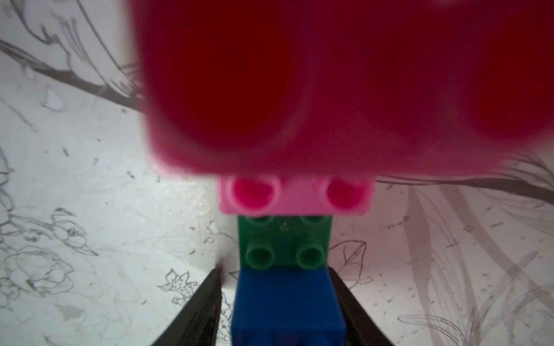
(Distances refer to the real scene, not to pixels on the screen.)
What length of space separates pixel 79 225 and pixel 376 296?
148 mm

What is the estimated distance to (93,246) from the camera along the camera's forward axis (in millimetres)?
90

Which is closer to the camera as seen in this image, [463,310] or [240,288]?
[240,288]

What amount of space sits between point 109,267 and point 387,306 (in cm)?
14.5

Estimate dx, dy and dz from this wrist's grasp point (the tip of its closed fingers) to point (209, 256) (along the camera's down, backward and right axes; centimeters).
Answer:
(-1.2, 0.2, -3.1)

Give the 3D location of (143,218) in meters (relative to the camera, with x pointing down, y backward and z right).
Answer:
(0.020, -0.085, -0.057)

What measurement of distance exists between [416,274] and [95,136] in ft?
0.509

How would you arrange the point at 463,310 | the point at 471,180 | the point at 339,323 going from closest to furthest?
the point at 339,323 → the point at 471,180 → the point at 463,310

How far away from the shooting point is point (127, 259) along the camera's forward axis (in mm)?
93

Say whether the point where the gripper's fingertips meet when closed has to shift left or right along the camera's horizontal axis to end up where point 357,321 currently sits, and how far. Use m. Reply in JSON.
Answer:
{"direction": "right", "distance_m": 0.027}

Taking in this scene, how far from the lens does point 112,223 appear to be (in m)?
0.086

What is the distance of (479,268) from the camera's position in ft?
0.321

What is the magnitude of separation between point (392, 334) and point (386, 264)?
5.2 centimetres

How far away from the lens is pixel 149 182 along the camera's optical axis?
0.262ft

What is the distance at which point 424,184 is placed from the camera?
3.23 inches

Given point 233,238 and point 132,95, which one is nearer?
point 132,95

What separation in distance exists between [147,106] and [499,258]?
0.561ft

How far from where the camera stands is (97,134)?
73 millimetres

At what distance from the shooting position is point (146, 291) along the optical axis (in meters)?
0.100

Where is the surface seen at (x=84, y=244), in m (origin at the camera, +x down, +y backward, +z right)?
(0.032, -0.090, -0.087)

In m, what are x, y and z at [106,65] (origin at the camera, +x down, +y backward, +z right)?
(-0.033, -0.065, -0.056)

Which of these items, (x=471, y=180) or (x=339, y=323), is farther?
(x=471, y=180)

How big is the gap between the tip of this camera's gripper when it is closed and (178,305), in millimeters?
54

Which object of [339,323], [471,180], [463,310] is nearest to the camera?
[339,323]

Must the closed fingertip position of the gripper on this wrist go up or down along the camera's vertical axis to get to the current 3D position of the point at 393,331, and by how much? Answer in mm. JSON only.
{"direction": "down", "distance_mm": 38}

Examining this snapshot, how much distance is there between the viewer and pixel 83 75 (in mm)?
66
